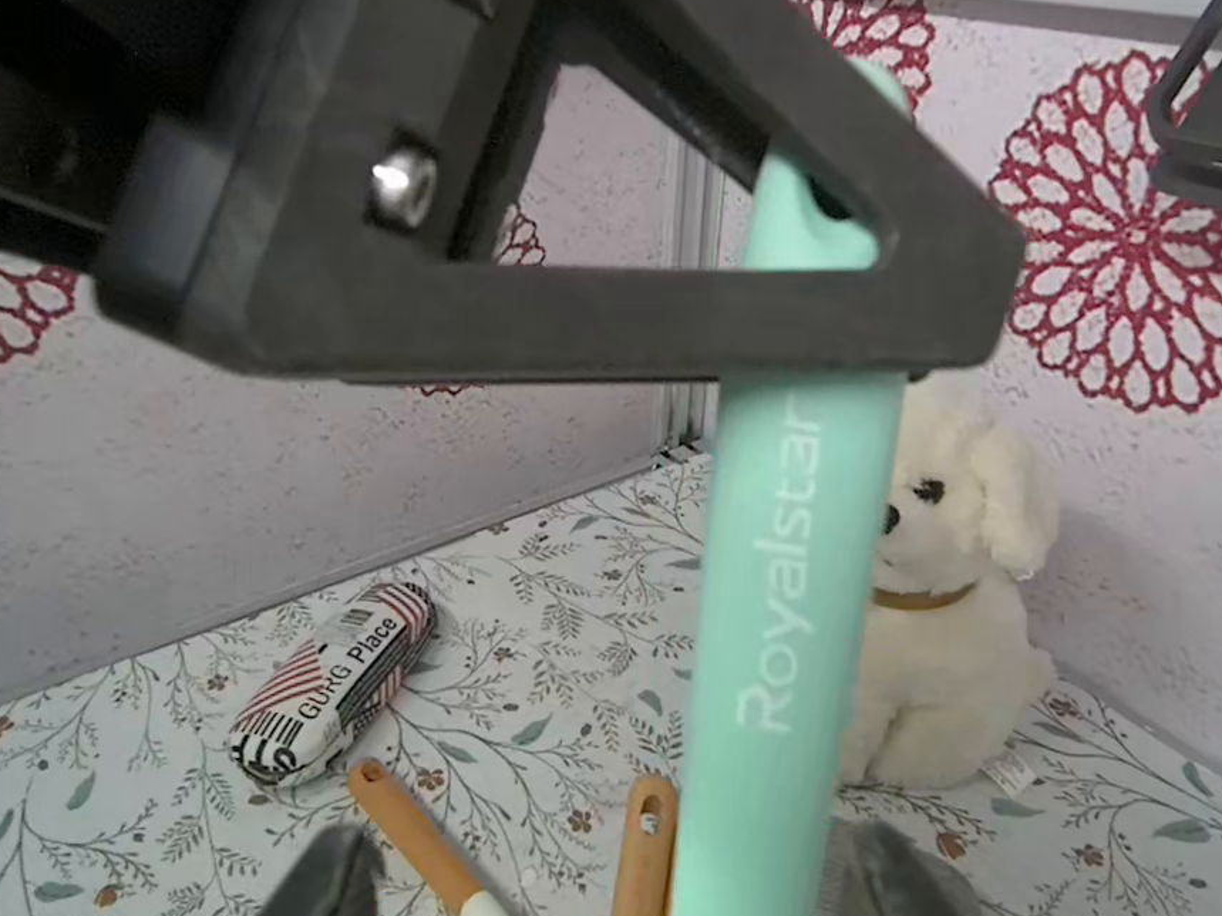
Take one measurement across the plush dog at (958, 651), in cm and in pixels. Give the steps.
Real size ≈ 21.3 cm
Edges: (935, 791), (998, 417)
Size in the image = √((998 - 935)² + (791 - 417)²) = 379 px
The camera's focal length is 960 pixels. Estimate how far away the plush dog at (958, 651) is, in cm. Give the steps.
Distance = focal length · real size / size in the image = 960 · 21.3 / 379 = 54.0 cm
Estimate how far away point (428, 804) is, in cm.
53.8
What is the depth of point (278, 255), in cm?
7.7
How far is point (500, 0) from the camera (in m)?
0.09
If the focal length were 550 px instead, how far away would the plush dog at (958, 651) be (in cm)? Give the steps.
Distance = focal length · real size / size in the image = 550 · 21.3 / 379 = 30.9 cm
